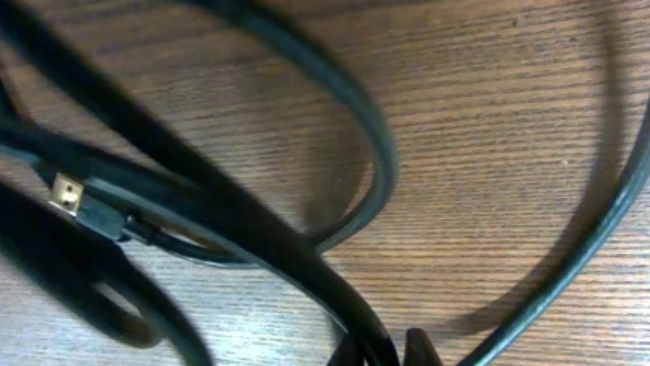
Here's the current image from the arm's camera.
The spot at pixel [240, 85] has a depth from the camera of 5.9 inches.
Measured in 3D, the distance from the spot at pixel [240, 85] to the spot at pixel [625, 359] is 5.3 inches.
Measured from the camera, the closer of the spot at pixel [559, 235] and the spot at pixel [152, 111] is the spot at pixel [559, 235].
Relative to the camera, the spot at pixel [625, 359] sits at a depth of 5.0 inches.
